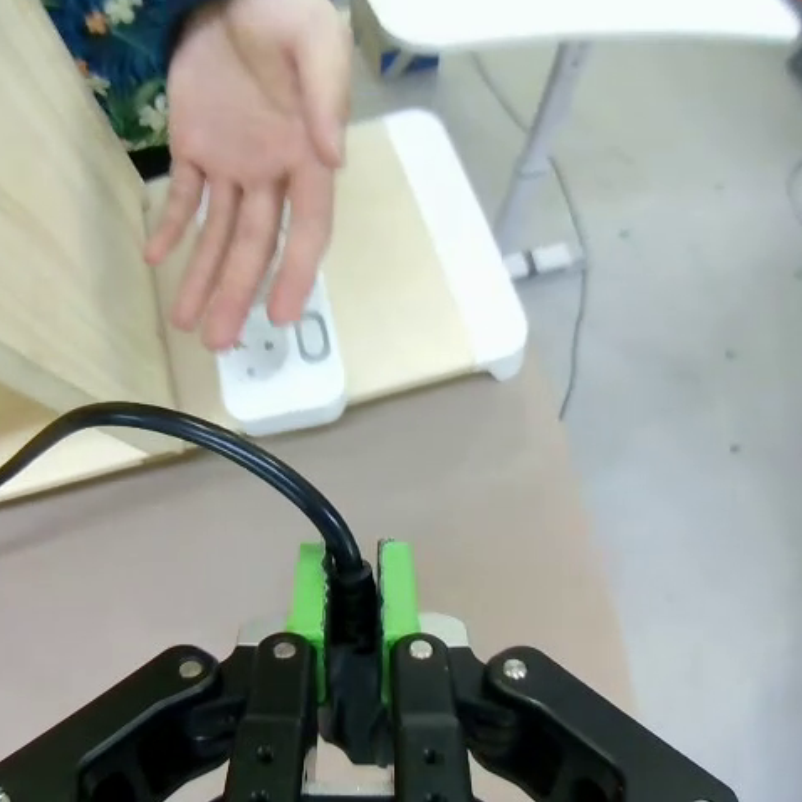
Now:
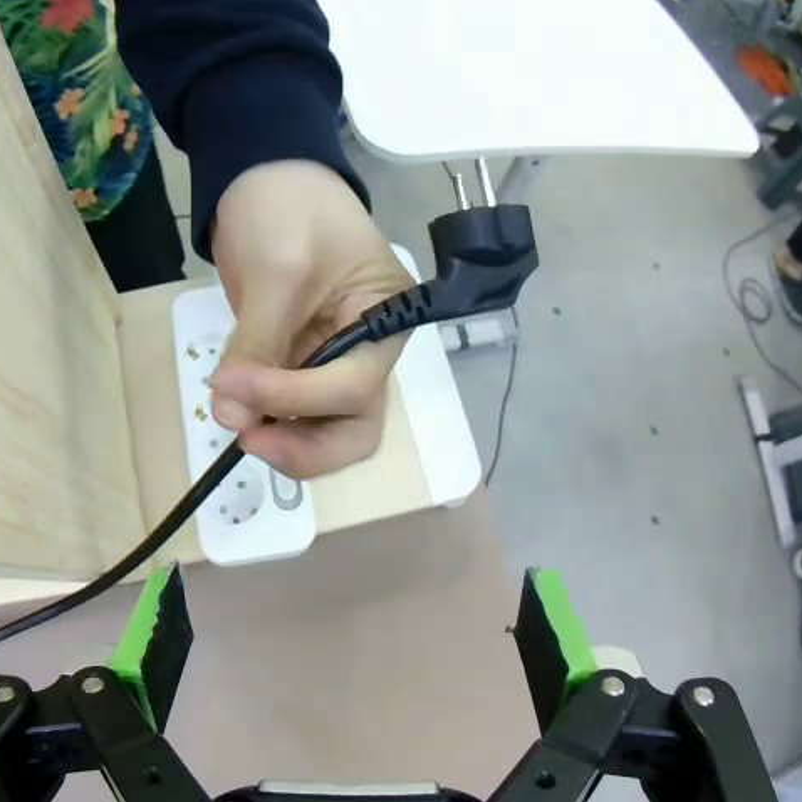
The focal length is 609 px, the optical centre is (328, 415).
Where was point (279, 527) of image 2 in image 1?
[306, 383]
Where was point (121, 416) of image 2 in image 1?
[145, 289]
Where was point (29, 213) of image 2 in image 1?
[26, 63]
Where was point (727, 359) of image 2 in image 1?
[798, 283]
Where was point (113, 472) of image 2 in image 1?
[128, 328]
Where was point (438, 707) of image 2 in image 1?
[496, 597]
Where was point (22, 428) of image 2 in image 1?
[1, 224]
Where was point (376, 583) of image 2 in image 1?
[423, 459]
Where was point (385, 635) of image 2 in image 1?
[434, 516]
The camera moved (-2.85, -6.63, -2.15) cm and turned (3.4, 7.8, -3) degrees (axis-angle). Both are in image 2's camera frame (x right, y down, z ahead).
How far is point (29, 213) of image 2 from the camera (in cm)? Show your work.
Match in image 1: (26, 63)
Lens distortion: too large to triangulate
Depth ≈ 22.5 cm
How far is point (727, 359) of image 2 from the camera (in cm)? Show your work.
Match in image 1: (798, 283)
Lens distortion: too large to triangulate
Depth ≈ 156.7 cm
